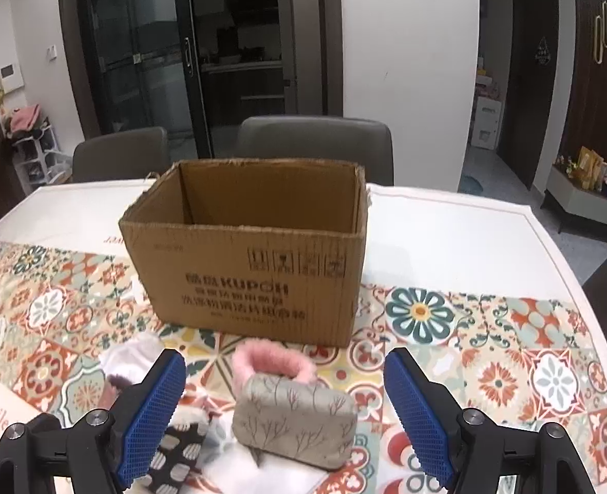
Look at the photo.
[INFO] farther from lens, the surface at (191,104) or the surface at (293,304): surface at (191,104)
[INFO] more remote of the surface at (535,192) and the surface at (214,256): surface at (535,192)
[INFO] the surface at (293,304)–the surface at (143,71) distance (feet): 5.8
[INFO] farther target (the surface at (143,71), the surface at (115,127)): surface at (115,127)
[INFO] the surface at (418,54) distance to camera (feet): 3.6
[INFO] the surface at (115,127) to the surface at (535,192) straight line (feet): 10.7
